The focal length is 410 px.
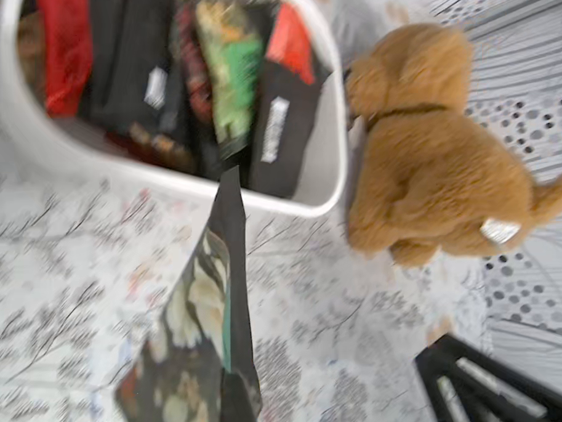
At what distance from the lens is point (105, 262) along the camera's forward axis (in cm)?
24.1

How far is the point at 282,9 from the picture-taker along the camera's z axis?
0.270 metres

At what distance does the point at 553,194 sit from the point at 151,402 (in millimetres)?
403

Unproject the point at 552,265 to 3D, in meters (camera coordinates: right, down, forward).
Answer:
(0.389, 0.069, 0.719)

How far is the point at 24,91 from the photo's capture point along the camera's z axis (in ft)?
0.493

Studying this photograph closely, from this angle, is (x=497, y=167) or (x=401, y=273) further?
(x=401, y=273)

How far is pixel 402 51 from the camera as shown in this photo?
440mm

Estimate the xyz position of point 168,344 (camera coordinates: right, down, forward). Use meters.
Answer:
(-0.024, 0.026, 0.086)

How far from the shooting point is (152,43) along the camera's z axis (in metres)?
0.210

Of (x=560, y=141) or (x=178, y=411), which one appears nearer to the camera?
(x=178, y=411)

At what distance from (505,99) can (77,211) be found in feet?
2.507

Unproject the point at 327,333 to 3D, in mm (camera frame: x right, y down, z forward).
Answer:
(37, 100, 402)

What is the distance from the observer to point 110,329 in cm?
23.9

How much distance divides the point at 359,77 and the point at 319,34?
0.134 m

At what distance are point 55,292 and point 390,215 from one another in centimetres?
30.2

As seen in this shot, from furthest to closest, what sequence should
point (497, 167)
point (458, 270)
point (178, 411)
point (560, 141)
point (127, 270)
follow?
point (560, 141), point (458, 270), point (497, 167), point (127, 270), point (178, 411)

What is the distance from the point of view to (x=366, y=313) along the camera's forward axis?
0.456 meters

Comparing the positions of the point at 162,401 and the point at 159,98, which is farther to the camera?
the point at 159,98

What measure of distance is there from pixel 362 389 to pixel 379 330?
0.061 meters

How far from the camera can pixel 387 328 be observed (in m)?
0.482

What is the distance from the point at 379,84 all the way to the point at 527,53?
1.503 feet

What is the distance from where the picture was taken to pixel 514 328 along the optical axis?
74.0 cm

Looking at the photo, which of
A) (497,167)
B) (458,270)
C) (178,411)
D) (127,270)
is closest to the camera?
(178,411)
